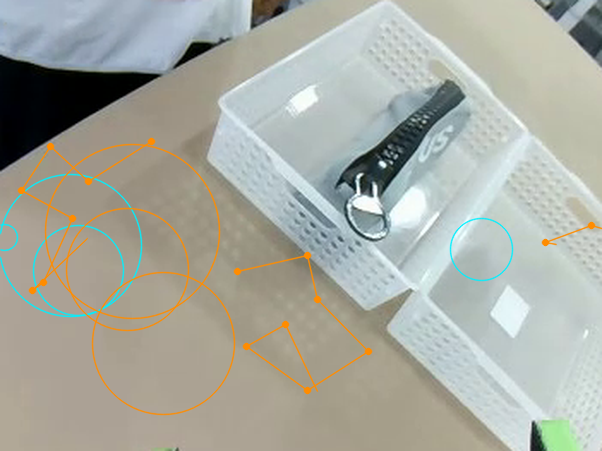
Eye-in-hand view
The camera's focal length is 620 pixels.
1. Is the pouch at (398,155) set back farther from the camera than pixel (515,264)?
No.
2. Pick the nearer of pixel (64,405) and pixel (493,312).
Pixel (64,405).
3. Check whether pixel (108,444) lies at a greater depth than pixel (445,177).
No.
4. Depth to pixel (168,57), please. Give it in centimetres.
Roughly 66cm.
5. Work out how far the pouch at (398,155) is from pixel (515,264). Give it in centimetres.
Roughly 22cm.
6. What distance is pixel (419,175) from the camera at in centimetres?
Roughly 61cm.
